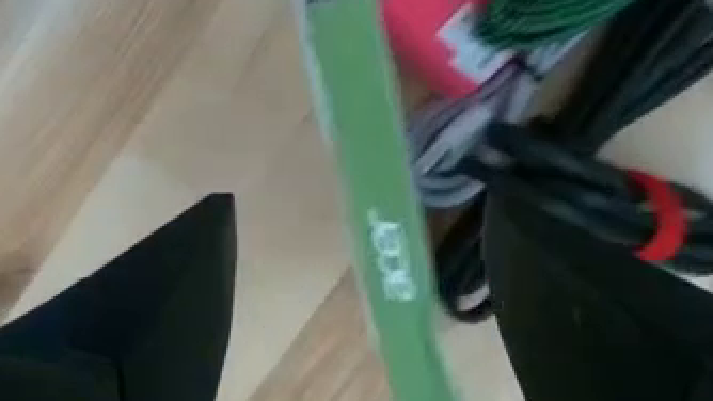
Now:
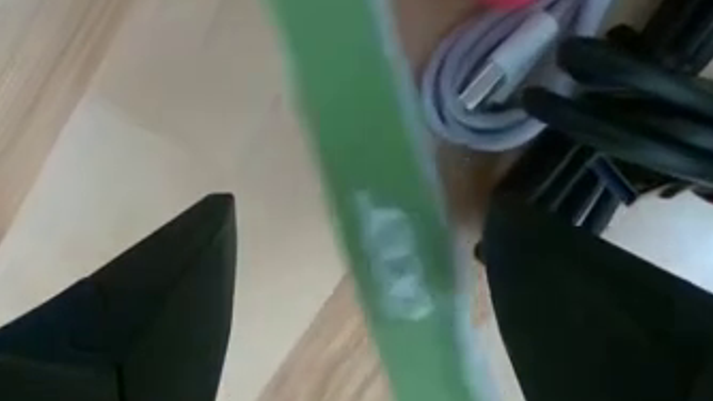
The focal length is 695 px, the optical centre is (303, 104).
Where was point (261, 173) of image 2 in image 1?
[258, 218]
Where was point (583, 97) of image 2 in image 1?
[513, 166]
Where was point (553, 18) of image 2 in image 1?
[486, 108]
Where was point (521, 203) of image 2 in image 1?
on the gripper
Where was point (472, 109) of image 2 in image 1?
[425, 174]
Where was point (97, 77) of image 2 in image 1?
[135, 134]
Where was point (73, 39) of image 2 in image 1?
[120, 104]
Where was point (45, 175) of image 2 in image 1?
[86, 211]
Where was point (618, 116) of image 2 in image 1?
[526, 179]
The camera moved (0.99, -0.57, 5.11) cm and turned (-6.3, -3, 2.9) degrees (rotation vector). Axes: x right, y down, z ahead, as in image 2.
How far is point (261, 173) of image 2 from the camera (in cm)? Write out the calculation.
Match in image 1: (258, 218)
Lens distortion: small
Without the rotation = (258, 218) rotated by (6.3, 3, -2.9) degrees = (299, 142)
Parallax in x = 299 - 261 = 38 px
Pixels from centre = 299 - 303 = -4 px
Depth = (focal length * move right - pixels from centre * move ahead) / parallax = (695 * 0.99 - (-4) * 5.11) / 38 = (688.05 - (-20.44)) / 38 = 708.49 / 38 = 18.6 cm
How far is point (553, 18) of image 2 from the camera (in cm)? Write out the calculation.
Match in image 1: (486, 108)
Lens distortion: small
Without the rotation = (486, 108) rotated by (6.3, 3, -2.9) degrees = (525, 20)
Parallax in x = 525 - 553 = -28 px
Pixels from centre = 525 - 303 = 222 px
Depth = (focal length * move right - pixels from centre * move ahead) / parallax = (695 * 0.99 - 222 * 5.11) / (-28) = (688.05 - 1134.42) / (-28) = -446.37 / (-28) = 15.9 cm
